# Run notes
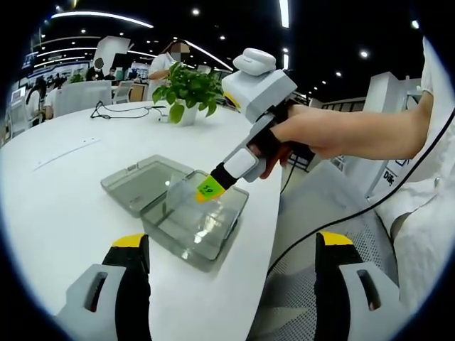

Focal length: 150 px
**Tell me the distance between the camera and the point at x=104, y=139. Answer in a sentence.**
That's 35.4 centimetres.

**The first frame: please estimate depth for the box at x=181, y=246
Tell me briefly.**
Maybe 14.8 centimetres.

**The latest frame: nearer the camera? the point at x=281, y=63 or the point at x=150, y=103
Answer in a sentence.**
The point at x=150, y=103 is in front.

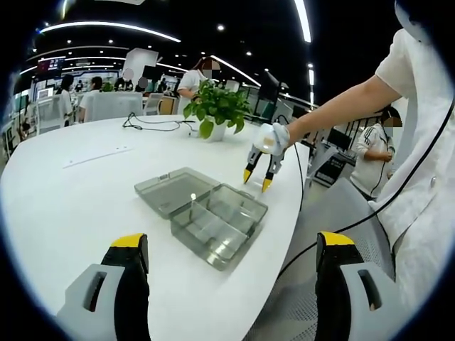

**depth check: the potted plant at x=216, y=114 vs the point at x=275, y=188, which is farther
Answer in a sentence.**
The potted plant at x=216, y=114, it's more distant.

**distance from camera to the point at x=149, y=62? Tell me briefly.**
About 373.9 centimetres.

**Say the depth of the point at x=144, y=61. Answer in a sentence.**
That's 358.2 centimetres.

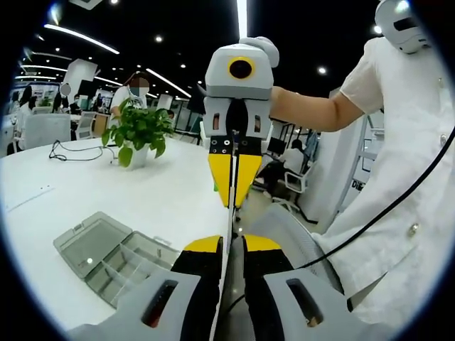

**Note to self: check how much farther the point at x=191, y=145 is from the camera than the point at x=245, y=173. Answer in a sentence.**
That's about 152.6 centimetres.

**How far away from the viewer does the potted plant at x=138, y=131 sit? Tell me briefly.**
Roughly 52.6 centimetres from the viewpoint.

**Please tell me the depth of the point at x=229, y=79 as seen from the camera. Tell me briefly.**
Roughly 13.9 centimetres from the viewpoint.

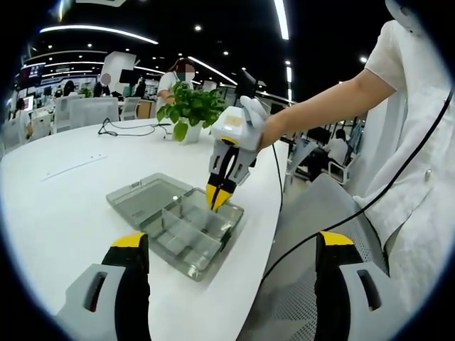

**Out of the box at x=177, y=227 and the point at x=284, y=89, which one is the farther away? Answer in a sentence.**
The farther one is the point at x=284, y=89.

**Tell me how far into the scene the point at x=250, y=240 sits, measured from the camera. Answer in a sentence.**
It's roughly 26.6 centimetres from the lens.

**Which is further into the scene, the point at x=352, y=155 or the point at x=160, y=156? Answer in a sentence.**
It's the point at x=352, y=155.

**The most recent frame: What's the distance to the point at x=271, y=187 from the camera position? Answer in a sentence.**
The point at x=271, y=187 sits about 50.0 centimetres away.

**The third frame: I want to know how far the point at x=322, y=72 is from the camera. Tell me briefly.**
Roughly 228.8 centimetres from the viewpoint.

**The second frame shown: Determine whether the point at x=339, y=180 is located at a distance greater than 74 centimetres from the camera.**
No.

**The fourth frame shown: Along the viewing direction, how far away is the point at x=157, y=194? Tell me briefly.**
Around 28.7 centimetres.

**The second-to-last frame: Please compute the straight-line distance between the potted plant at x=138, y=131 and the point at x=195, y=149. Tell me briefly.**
95.3 centimetres or so.

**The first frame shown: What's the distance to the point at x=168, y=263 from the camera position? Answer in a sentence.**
I'd say 15.7 centimetres.

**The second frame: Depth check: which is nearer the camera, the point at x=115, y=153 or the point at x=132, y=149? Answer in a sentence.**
Pretty sure it's the point at x=115, y=153.

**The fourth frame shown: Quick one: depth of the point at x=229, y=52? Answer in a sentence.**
Its depth is about 361.6 centimetres.

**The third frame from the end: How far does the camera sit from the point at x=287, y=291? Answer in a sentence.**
I'd estimate 16.1 centimetres.

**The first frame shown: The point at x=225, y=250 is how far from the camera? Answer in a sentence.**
I'd say 20.5 centimetres.

